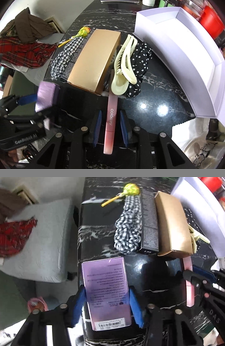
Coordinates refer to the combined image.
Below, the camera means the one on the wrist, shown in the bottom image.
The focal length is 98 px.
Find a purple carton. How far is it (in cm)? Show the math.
Pixel: (107, 293)
Opposite edges: (86, 297), (128, 290)
Apparent size = √((128 - 86)² + (297 - 290)²) = 43 px
Actual size ≈ 4.9 cm
Distance from the camera = focal length · actual size / apparent size = 98 · 4.9 / 43 = 11.2 cm
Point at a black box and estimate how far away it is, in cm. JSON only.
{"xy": [149, 220], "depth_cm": 11.7}
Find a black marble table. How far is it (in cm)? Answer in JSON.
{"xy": [100, 222], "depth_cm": 13.6}
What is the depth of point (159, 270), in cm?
12.8
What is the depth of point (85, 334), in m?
0.12
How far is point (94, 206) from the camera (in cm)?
14.0
